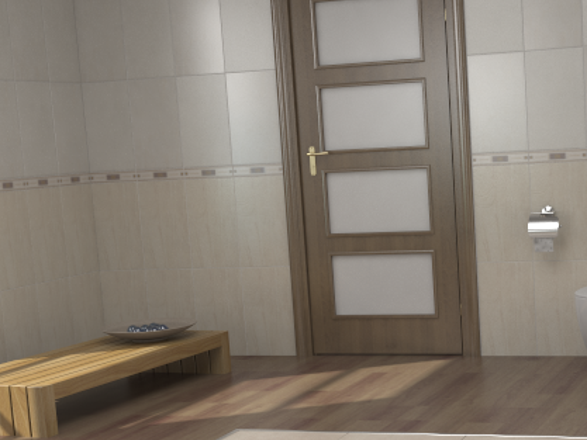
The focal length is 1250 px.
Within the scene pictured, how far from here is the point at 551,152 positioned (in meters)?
6.29

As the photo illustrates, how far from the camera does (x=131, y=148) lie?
729cm

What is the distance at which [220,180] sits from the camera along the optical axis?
23.2 feet

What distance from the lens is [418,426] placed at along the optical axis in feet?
16.5

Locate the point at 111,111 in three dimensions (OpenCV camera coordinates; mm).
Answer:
(-1012, -603, 7320)

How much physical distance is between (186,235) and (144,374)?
89 cm

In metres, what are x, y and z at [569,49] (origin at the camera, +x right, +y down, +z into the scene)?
(1.38, -0.85, 6.22)

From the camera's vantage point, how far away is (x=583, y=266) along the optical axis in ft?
20.6

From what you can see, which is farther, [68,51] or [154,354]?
[68,51]

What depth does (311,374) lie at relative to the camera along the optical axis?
637cm

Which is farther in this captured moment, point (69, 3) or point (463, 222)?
point (69, 3)

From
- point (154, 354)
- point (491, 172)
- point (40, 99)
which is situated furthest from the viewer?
point (40, 99)

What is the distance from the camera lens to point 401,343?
6731mm

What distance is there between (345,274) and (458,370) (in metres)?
0.97

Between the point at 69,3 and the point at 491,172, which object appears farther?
the point at 69,3

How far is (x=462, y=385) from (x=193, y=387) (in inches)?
54.0

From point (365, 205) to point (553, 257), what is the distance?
3.53ft

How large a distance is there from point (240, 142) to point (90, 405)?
177 cm

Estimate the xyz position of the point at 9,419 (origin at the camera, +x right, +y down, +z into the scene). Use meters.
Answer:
(-1.21, 0.86, 5.47)

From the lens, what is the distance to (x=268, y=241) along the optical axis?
699cm

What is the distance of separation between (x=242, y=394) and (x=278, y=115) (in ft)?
5.48

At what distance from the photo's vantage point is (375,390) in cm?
585

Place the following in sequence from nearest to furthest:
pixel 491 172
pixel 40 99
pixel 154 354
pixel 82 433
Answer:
1. pixel 82 433
2. pixel 154 354
3. pixel 491 172
4. pixel 40 99
